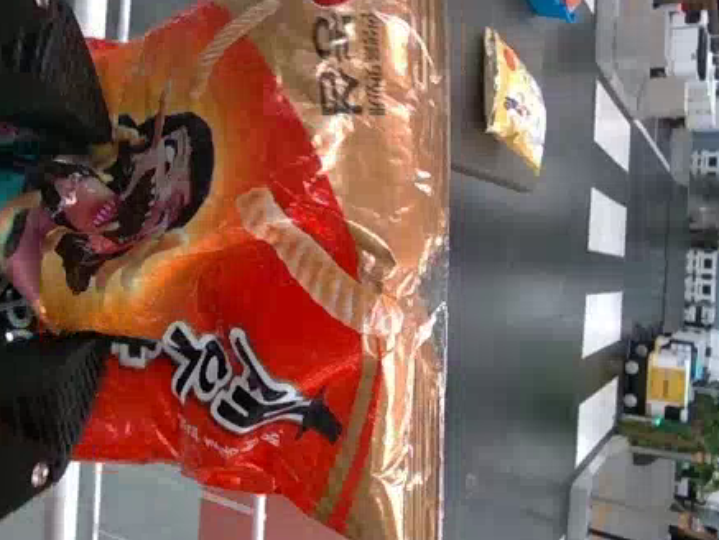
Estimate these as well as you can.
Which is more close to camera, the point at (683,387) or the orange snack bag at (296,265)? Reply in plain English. Depth-wise, of the point at (683,387) and the orange snack bag at (296,265), the nearer is the orange snack bag at (296,265).
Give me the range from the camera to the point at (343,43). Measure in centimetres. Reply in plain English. The point at (343,43) lies at roughly 14.0 cm from the camera.
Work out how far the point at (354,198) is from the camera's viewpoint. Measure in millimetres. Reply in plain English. Measured from the camera, the point at (354,198) is 141 mm away.
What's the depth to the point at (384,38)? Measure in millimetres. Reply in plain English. The distance from the camera to the point at (384,38) is 142 mm.
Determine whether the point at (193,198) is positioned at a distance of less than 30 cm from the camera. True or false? true
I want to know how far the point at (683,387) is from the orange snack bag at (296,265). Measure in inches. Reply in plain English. Straight-line distance, the point at (683,387) to the orange snack bag at (296,265): 289.2 in.
